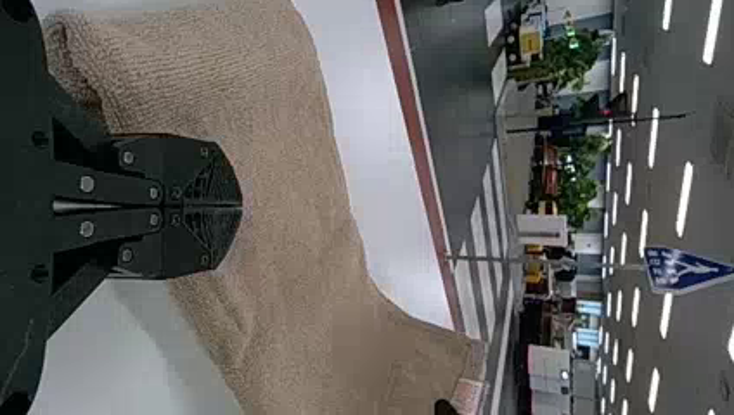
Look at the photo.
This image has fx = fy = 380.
foreground pick, point <478, 49> vs point <459, 59>	Point <459, 59>
foreground pick, point <594, 277> vs point <537, 239>	Point <537, 239>
foreground pick, point <521, 64> vs point <596, 331>	Point <521, 64>
depth at point <423, 33>	3.23 m
